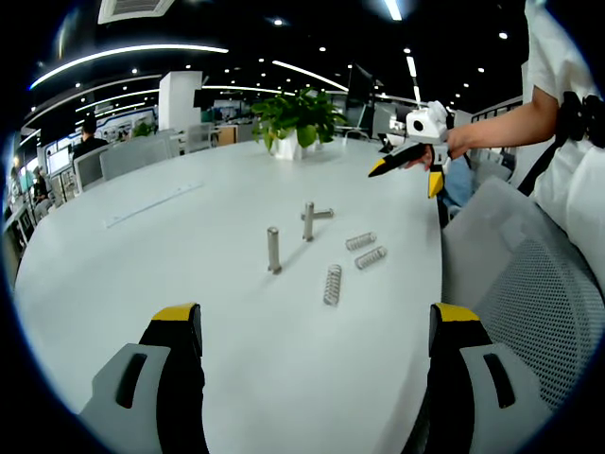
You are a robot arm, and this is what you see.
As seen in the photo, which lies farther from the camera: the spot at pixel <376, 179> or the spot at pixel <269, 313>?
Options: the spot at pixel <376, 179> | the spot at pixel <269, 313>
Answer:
the spot at pixel <376, 179>
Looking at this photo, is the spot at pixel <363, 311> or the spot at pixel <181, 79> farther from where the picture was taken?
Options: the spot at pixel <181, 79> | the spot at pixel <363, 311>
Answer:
the spot at pixel <181, 79>
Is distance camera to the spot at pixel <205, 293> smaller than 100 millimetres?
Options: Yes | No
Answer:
No
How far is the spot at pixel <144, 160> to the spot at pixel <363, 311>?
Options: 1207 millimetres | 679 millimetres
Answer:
1207 millimetres
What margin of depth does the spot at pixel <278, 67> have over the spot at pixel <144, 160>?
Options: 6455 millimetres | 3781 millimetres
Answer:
3781 millimetres
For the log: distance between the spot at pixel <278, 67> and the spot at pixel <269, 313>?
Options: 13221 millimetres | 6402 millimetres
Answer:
6402 millimetres
